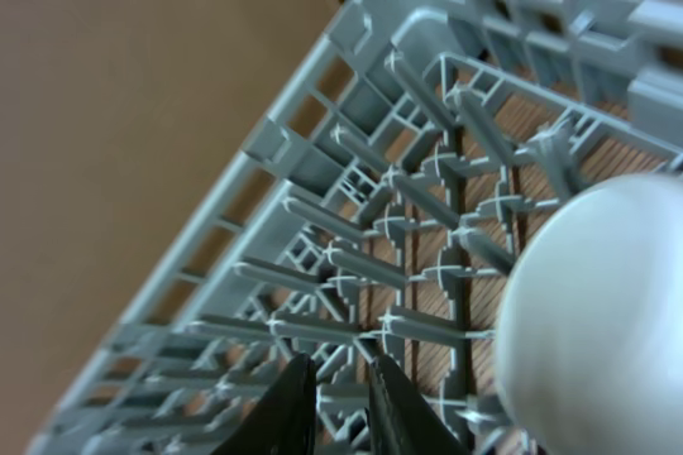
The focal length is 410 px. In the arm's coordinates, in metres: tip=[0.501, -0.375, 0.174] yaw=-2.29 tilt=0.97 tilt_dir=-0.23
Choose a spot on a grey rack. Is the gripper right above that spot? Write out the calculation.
Grey rack: at (440, 56)
Going straight down, the gripper lands at: (465, 384)
Offset right in the image ≈ -0.016 m
Offset up in the image ≈ 0.236 m
Image right, in the arm's axes = (cos(yaw), sin(yaw)) = (cos(-2.29), sin(-2.29)) = (-0.659, -0.752)
Image up, in the arm's axes = (-sin(yaw), cos(yaw)) = (0.752, -0.659)
Move = offset right × image right + offset up × image up = -0.016 × (-0.659, -0.752) + 0.236 × (0.752, -0.659) = (0.188, -0.143) m
Target = tip + move = (0.501, -0.375) + (0.188, -0.143) = (0.689, -0.518) m
Distance to move = √(0.188² + (-0.143)²) = 0.236 m
Lined up (within 0.02 m)? 0.236 ≥ 0.02, so no
